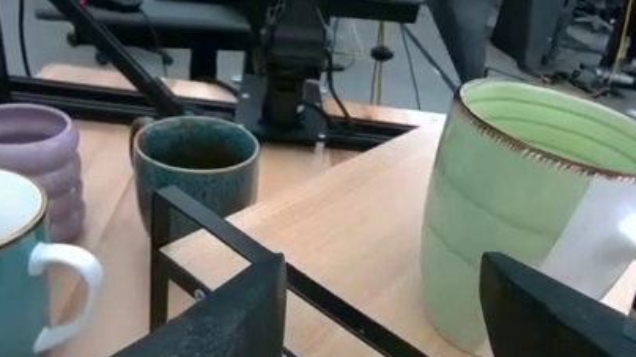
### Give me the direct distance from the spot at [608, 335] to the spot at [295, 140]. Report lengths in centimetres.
~62.6 centimetres

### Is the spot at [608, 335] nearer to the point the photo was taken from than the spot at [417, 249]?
yes

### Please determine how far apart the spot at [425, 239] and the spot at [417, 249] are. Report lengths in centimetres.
~7.4 centimetres

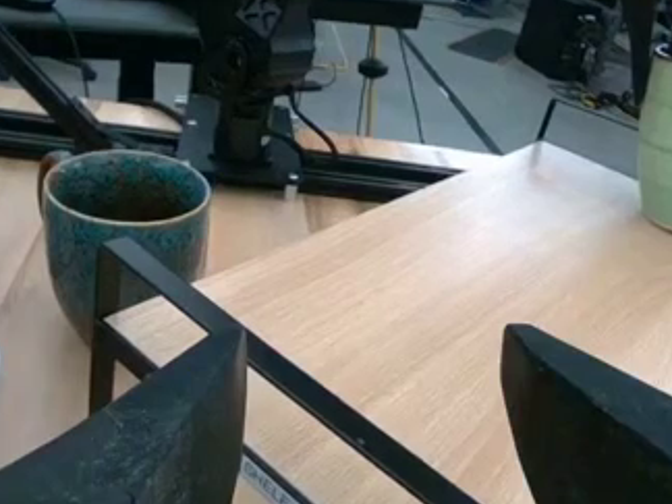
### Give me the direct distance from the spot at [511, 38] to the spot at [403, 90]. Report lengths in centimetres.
~201.6 centimetres

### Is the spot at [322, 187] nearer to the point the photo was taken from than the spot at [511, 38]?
yes

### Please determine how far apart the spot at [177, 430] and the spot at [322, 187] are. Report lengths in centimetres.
~64.2 centimetres

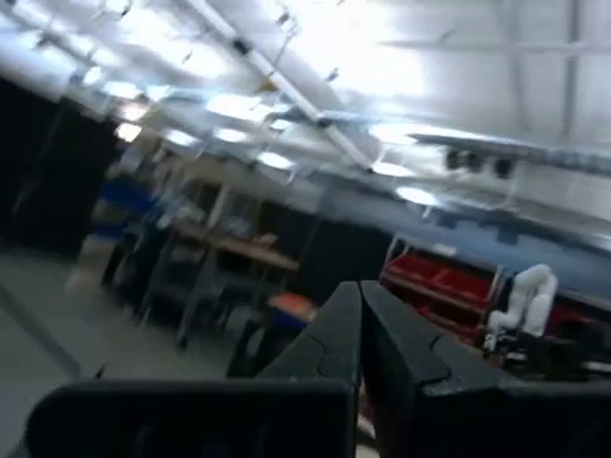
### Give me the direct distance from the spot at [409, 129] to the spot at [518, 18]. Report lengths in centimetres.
~148.6 centimetres

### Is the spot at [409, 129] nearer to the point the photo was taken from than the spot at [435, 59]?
no

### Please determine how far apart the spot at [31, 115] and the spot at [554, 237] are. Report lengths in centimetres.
~558.7 centimetres

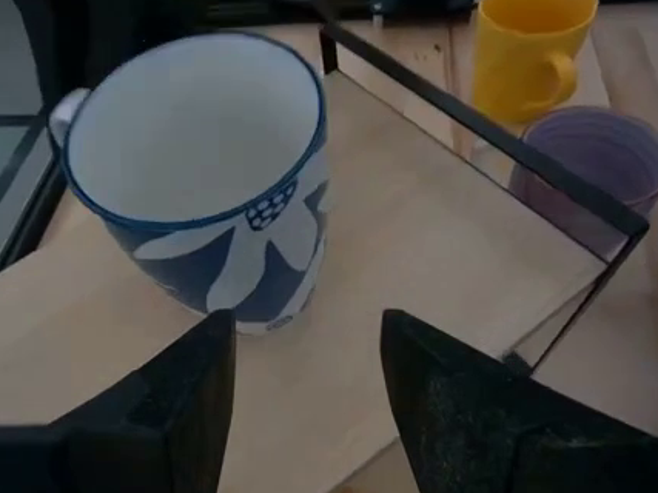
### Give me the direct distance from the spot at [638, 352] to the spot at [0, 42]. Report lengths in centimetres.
~285.8 centimetres

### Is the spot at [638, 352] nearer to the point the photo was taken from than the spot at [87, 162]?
no

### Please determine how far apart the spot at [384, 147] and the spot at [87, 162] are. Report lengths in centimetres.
~17.0 centimetres

